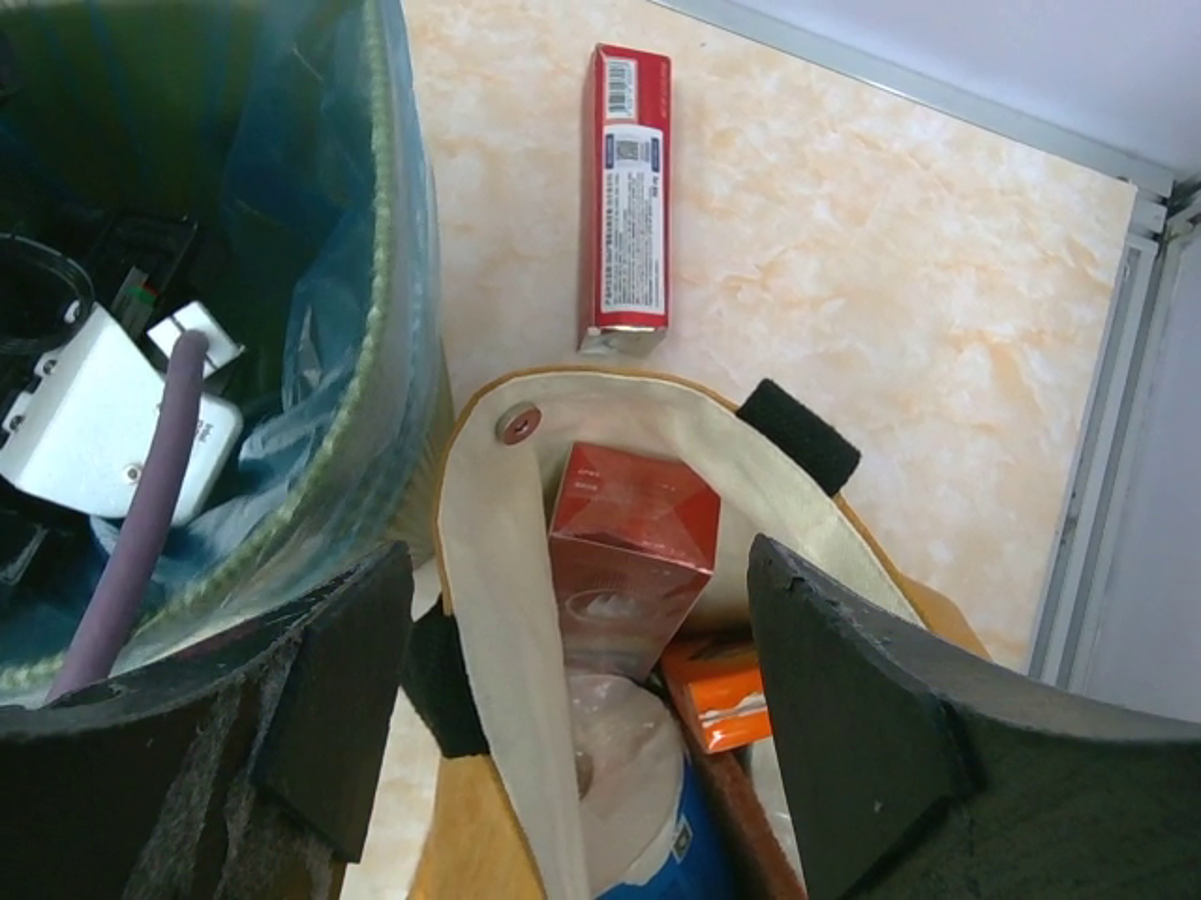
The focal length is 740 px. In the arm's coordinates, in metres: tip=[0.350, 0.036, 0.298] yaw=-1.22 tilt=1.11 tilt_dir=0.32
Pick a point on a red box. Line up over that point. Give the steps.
Red box: at (627, 92)
Going straight down, the gripper lands at: (562, 588)
Offset right in the picture ≈ 0.038 m
Offset up in the picture ≈ 0.300 m
Picture right, in the arm's axes = (cos(yaw), sin(yaw)) = (cos(-1.22), sin(-1.22)) = (0.344, -0.939)
Picture up, in the arm's axes = (-sin(yaw), cos(yaw)) = (0.939, 0.344)
Move = offset right × picture right + offset up × picture up = 0.038 × (0.344, -0.939) + 0.300 × (0.939, 0.344) = (0.295, 0.068) m
Goal = tip + move = (0.350, 0.036) + (0.295, 0.068) = (0.645, 0.104) m
Distance to move = √(0.295² + 0.068²) = 0.303 m
Already lined up (within 0.02 m)? 0.303 ≥ 0.02, so no
